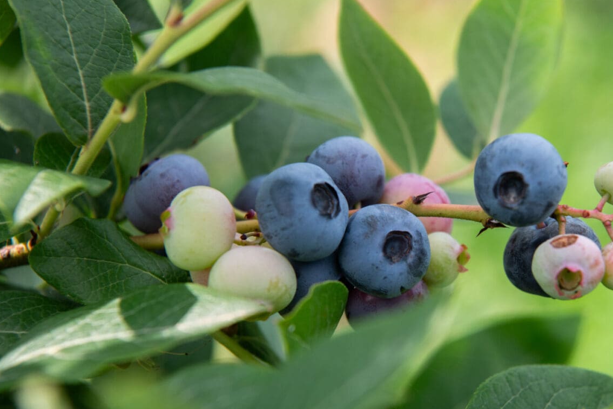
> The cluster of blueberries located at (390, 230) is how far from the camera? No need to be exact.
I'd say 0.19 metres.
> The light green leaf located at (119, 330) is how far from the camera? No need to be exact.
I'd say 0.16 metres.
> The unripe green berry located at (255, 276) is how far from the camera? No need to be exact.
I'd say 0.18 metres.
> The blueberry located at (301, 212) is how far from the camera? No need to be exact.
I'd say 0.18 metres.
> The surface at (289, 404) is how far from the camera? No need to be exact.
I'd say 0.14 metres.
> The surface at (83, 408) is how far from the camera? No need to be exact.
I'd say 0.20 metres.
